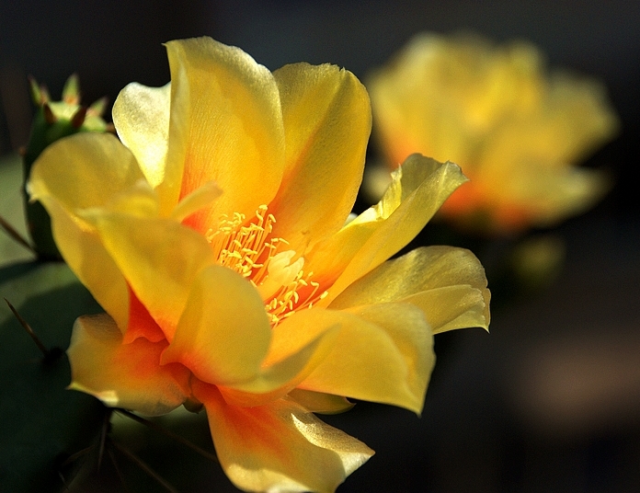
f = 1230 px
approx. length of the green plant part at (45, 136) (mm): 35
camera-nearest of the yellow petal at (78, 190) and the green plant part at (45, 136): yellow petal
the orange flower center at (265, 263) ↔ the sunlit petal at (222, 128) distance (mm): 29
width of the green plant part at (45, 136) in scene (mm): 15
